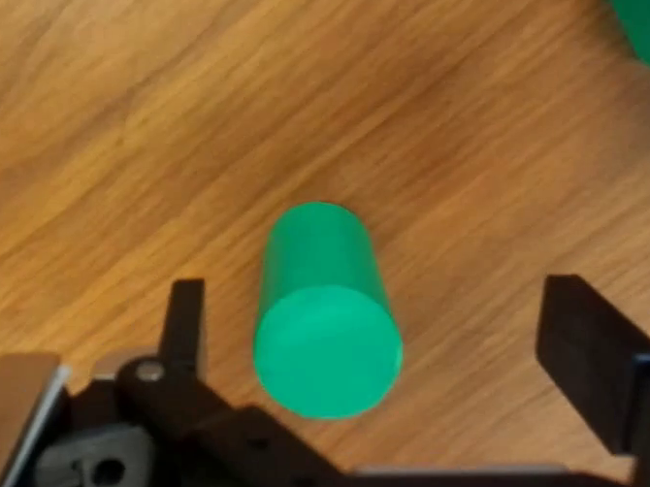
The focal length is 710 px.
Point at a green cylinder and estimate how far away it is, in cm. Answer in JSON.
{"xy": [325, 329], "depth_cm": 14.0}
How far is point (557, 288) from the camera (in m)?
0.157
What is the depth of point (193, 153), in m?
0.191
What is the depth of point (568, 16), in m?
0.174
